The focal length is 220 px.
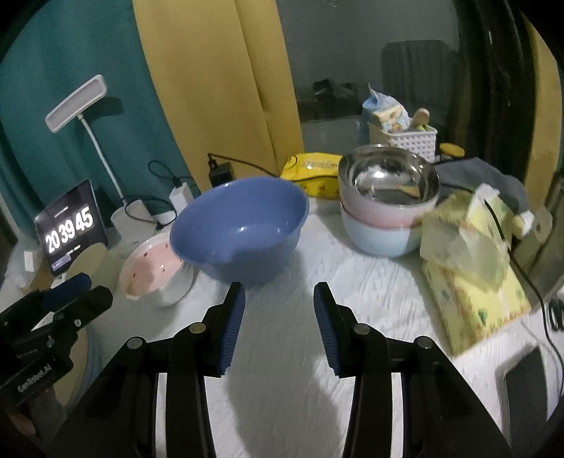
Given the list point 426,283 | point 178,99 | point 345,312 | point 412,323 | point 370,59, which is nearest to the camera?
point 345,312

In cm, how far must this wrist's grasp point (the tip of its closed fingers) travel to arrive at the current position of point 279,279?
13.6

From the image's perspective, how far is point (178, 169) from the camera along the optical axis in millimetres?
410

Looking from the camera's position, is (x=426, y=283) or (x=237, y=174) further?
(x=237, y=174)

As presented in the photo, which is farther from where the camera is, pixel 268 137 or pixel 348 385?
pixel 268 137

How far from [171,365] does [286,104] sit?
1.194 ft

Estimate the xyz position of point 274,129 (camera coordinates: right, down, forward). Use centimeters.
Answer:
(-0.9, -17.2, 34.5)

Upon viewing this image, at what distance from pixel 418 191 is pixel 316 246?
15.1 centimetres

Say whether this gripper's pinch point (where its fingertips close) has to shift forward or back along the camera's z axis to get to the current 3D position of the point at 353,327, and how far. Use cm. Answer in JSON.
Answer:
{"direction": "back", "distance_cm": 4.9}

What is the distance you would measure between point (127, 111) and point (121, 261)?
0.993ft

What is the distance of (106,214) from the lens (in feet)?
1.348

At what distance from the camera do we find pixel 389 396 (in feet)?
0.145

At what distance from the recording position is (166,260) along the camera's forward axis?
0.305 meters

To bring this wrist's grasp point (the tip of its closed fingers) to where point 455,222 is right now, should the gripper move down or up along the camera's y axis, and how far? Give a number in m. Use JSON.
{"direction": "up", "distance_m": 0.043}

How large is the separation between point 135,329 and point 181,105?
1.154ft

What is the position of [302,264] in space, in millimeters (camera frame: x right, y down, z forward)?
(29, 44, 274)

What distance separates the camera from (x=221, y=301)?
0.834 ft

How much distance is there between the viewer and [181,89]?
267mm

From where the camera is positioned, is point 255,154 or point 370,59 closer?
point 255,154

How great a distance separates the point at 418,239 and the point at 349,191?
3.64 inches

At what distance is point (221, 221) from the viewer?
303 mm

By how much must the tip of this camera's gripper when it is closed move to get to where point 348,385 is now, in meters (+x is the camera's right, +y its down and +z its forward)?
(0.060, 0.101, 0.020)

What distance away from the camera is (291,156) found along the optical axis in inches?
15.03

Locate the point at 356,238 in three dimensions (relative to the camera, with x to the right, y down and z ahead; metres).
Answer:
(0.088, 0.010, 0.238)

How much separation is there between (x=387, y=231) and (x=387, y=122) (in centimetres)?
18.7

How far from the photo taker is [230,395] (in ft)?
0.530

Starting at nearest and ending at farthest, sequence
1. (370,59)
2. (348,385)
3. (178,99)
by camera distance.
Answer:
(348,385) → (178,99) → (370,59)
